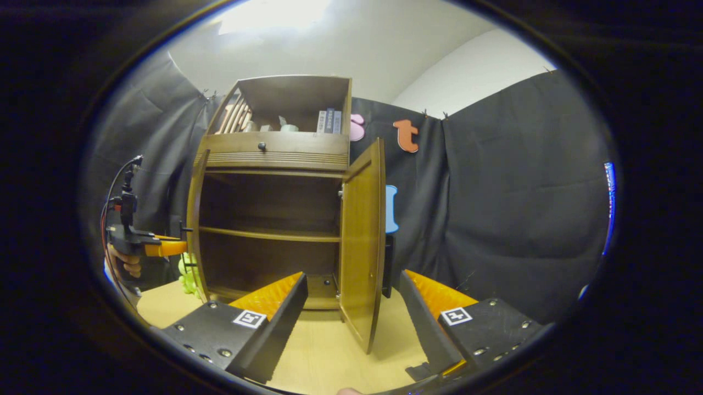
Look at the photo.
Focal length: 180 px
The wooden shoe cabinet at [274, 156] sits 48.3cm from the camera.
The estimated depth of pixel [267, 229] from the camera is 60.2cm.
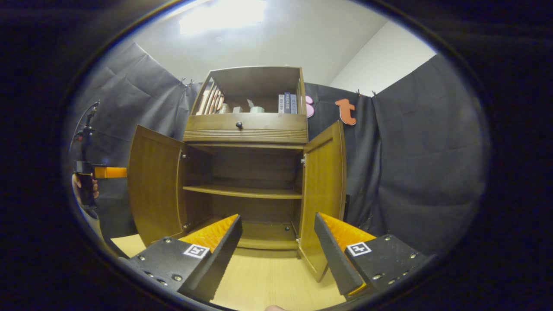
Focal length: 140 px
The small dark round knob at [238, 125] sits 51.4cm from the camera.
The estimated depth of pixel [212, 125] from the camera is 52.5cm.
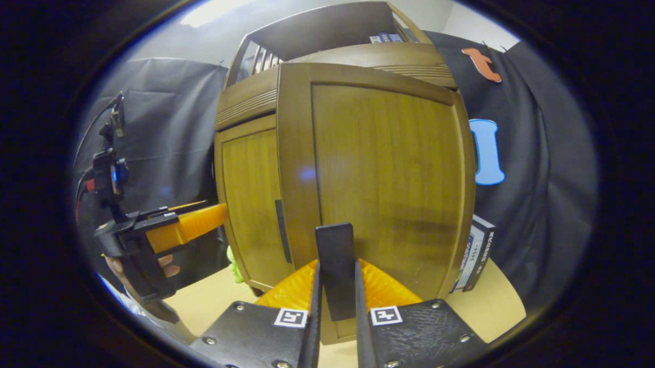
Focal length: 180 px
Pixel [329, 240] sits 11.9cm from the camera.
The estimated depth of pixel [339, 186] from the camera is 14.8cm.
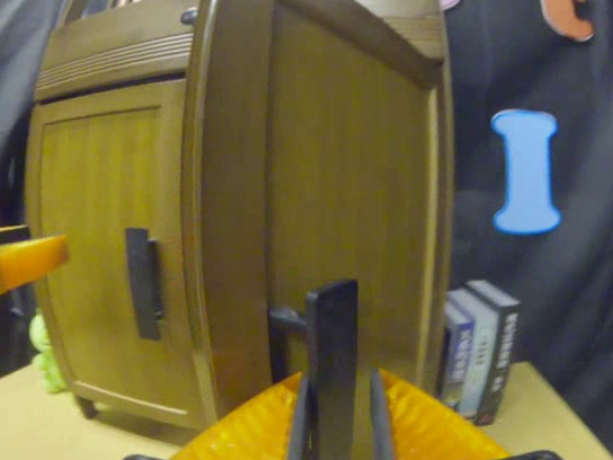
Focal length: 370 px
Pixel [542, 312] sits 67.0cm from the camera.
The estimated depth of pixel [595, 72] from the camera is 59.0cm.
